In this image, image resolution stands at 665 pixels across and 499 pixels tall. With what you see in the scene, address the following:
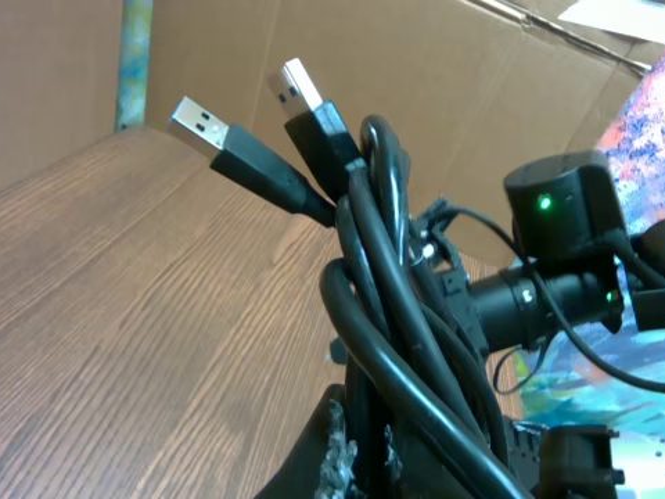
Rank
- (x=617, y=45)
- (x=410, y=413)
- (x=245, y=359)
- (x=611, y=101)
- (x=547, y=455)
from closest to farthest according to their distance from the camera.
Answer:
(x=410, y=413) → (x=547, y=455) → (x=245, y=359) → (x=617, y=45) → (x=611, y=101)

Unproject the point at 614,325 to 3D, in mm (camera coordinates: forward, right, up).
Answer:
(312, 208, -56)

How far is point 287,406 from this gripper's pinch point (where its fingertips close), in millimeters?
462

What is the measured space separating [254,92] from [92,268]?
1.395 feet

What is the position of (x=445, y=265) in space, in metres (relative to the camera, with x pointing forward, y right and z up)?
(0.409, 0.105, -0.015)

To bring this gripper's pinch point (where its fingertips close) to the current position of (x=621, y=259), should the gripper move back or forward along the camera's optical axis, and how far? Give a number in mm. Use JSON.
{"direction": "forward", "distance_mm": 190}

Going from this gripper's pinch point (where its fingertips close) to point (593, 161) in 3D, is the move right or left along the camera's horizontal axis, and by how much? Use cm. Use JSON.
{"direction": "right", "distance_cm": 16.2}

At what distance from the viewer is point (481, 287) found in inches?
12.79

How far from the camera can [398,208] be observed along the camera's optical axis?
0.099m

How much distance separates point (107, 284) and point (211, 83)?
1.455ft

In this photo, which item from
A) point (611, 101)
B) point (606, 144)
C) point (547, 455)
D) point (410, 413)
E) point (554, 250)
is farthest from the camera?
point (606, 144)

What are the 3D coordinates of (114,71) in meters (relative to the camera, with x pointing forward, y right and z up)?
(0.812, -0.374, 0.307)

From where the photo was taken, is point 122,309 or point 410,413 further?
point 122,309

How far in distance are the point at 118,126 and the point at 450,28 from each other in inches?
25.00

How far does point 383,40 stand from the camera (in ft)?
2.416

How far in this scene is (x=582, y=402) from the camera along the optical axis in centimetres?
107.6

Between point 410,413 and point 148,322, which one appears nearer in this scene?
point 410,413

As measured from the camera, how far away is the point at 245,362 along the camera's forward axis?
0.561 m

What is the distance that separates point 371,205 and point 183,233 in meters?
0.660

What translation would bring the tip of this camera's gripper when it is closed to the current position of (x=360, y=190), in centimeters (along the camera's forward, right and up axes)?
(0.3, -0.2, 4.7)

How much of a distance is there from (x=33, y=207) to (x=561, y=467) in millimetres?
724

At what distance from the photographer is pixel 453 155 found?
0.807 m

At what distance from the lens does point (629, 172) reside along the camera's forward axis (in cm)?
76.1

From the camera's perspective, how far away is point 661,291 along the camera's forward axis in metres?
0.263

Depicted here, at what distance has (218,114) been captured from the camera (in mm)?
887

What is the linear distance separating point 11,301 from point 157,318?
15.1cm
